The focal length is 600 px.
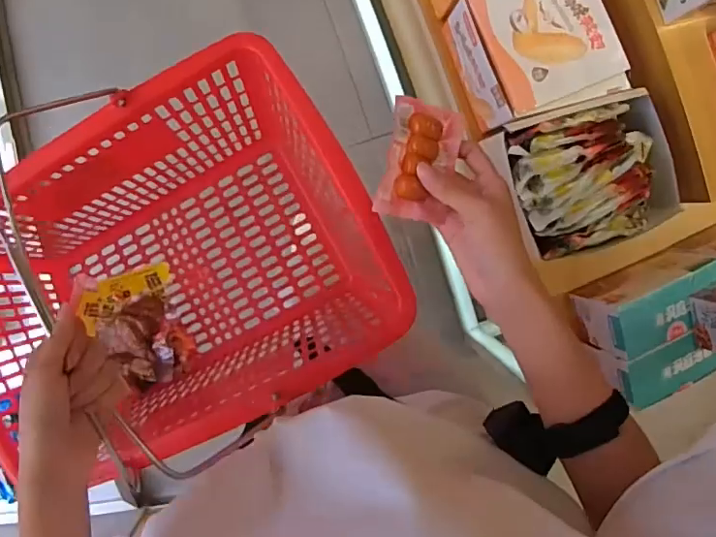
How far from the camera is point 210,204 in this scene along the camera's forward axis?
787mm

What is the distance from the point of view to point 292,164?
0.76 meters

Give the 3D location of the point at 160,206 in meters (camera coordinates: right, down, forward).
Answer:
(-0.264, -0.080, 0.767)

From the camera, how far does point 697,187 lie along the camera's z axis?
0.69 m

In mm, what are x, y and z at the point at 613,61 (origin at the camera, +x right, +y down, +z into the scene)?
(325, -244, 662)

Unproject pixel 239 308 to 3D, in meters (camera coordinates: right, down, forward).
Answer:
(-0.157, 0.055, 0.791)

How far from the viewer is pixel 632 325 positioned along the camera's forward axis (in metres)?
0.68

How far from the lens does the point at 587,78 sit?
0.66 metres

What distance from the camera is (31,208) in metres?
0.58

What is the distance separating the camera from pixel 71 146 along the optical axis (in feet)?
1.72

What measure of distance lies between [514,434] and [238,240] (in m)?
0.47

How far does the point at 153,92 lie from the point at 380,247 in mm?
259

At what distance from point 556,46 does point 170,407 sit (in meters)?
0.63

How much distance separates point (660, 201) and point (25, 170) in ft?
2.35

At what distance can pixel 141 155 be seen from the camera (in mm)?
612

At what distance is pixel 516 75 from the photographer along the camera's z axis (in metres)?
0.65

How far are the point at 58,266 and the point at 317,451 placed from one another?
1.811ft
